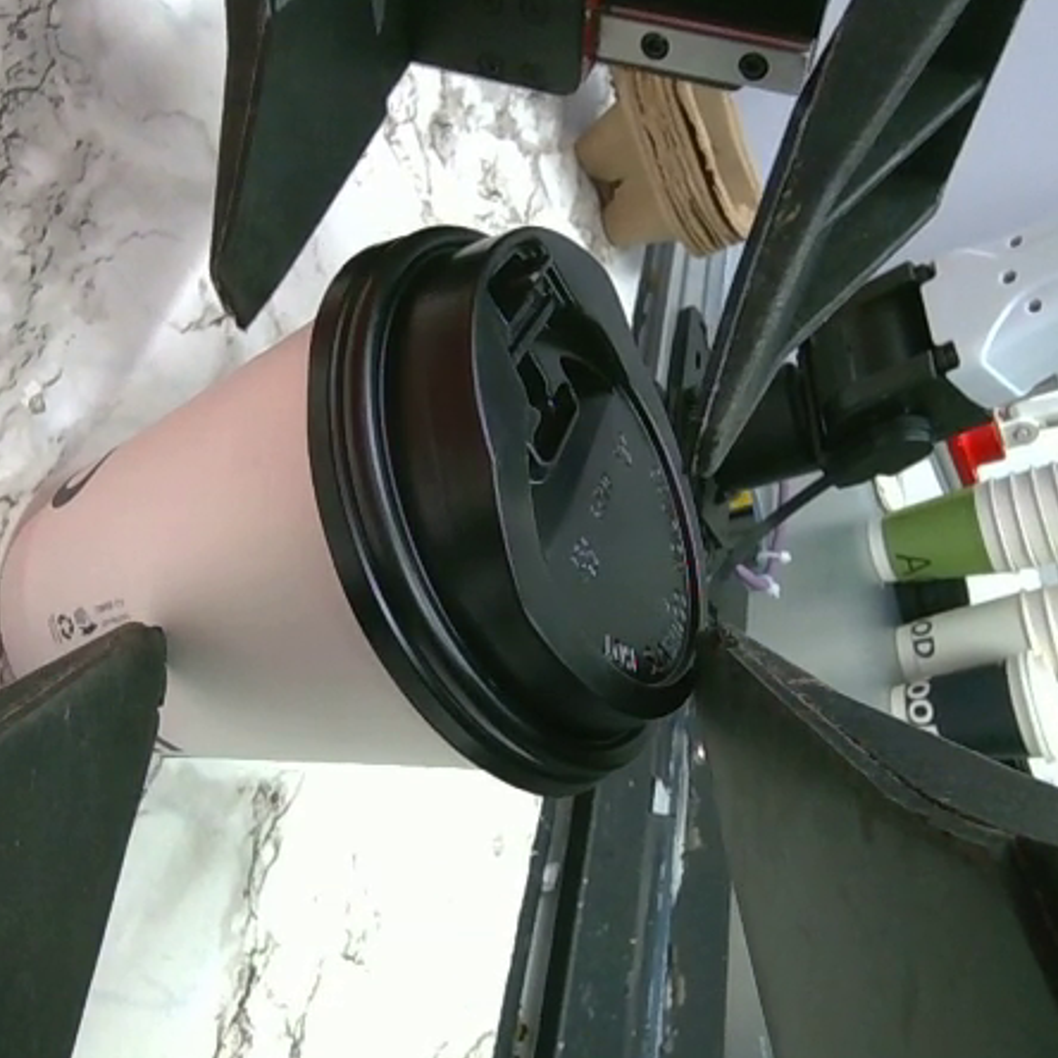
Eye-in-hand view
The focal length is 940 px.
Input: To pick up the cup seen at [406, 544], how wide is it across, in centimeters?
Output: roughly 7.8 centimeters
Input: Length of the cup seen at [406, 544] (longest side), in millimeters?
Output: I'd put the cup seen at [406, 544] at 113 millimeters.
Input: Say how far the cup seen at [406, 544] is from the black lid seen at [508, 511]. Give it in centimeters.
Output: Roughly 1.4 centimeters in a straight line.
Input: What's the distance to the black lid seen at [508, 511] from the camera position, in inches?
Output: That's 4.5 inches.
